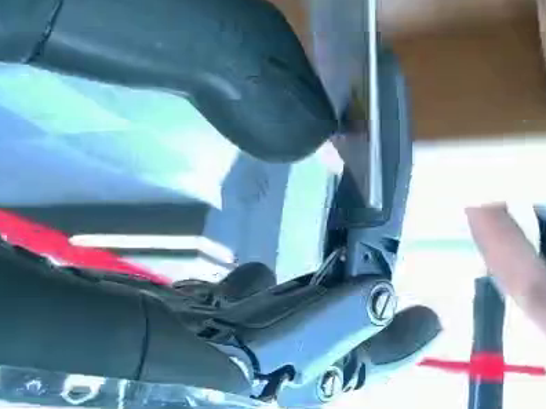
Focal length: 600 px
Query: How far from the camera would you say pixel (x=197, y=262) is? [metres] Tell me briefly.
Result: Close to 3.3 m.
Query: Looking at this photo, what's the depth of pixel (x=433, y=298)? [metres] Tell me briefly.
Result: About 3.5 m from the camera.
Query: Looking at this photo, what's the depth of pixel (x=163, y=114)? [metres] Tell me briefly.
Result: Estimated at 2.4 m.
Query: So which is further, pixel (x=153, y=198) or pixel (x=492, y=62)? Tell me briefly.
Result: pixel (x=153, y=198)
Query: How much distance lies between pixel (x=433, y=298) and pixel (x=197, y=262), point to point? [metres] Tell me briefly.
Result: Looks like 1.4 m.
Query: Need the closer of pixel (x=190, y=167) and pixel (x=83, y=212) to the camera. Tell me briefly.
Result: Pixel (x=190, y=167) is the nearer one.
